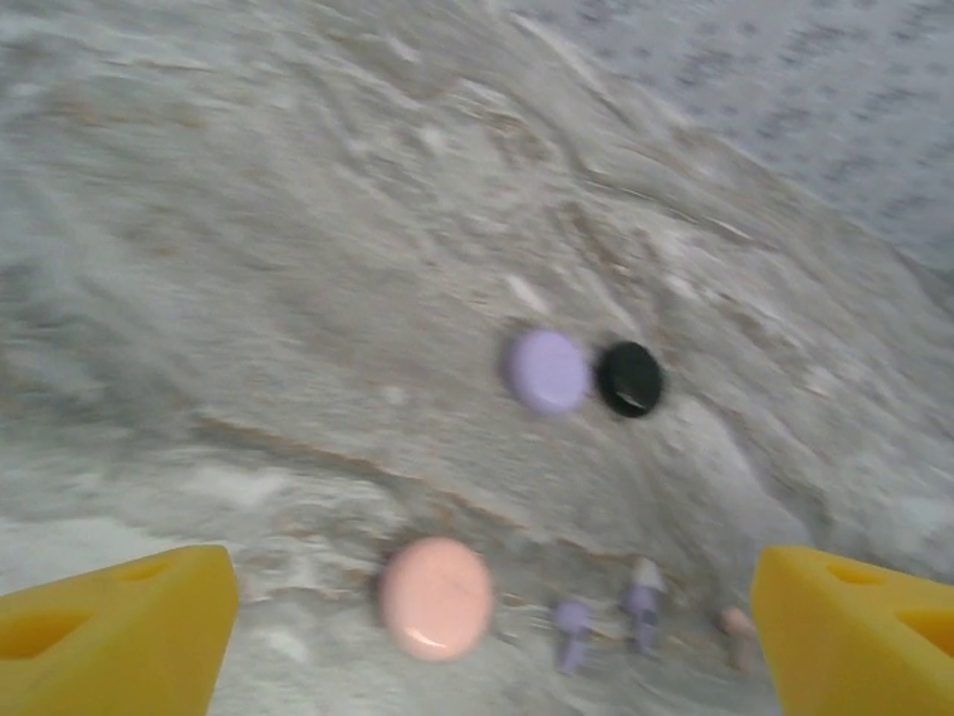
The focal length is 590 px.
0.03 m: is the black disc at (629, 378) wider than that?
yes
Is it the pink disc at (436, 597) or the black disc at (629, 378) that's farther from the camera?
the black disc
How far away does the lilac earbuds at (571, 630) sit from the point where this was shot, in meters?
0.288 m
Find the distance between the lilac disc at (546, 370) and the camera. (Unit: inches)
12.6 in
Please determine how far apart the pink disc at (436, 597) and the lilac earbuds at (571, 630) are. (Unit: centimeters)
8.5 cm
